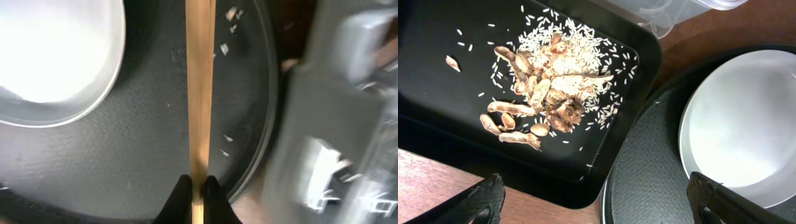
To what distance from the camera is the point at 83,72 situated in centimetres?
18.3

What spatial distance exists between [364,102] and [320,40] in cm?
5.2

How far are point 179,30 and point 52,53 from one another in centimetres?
11.5

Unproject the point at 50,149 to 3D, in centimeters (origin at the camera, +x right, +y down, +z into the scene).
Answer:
(-16.0, 4.2, 21.9)

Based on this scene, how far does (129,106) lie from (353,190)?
0.582 ft

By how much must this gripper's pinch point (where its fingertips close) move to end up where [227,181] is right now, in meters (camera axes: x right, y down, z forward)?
(0.033, 0.041, 0.123)

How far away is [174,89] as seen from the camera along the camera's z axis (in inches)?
7.29

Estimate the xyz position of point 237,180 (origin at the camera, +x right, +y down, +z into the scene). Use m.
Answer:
(0.042, 0.072, 0.211)

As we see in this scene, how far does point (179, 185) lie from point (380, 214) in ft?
0.82

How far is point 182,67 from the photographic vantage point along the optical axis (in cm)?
17.7

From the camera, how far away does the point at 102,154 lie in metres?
0.22

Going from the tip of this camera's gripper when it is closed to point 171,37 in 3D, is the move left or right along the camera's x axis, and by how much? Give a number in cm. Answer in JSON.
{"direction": "left", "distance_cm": 2.1}

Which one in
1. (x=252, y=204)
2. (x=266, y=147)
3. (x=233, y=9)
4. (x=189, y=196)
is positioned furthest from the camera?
(x=252, y=204)

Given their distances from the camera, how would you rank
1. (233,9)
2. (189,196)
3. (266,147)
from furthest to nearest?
1. (266,147)
2. (233,9)
3. (189,196)

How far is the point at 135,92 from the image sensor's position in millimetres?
188

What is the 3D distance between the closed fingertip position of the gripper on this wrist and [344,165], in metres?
0.08

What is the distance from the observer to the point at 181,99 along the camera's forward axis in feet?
0.62

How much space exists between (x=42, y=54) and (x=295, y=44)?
218 millimetres

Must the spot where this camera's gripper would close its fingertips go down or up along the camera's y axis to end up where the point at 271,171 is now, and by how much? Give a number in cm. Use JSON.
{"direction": "down", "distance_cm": 2.3}

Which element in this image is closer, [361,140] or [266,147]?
[361,140]

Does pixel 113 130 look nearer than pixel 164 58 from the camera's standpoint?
No

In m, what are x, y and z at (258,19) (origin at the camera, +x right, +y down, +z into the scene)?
(0.048, -0.071, 0.156)

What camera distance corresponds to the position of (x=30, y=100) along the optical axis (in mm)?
195

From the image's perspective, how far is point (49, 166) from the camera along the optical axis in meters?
0.23

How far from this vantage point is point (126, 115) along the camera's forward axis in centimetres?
19.8
